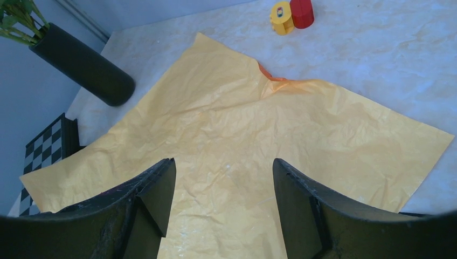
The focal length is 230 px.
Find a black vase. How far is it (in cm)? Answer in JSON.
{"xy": [76, 60], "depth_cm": 50.0}
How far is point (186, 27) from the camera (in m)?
0.644
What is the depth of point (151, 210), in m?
0.101
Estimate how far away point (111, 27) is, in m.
0.822
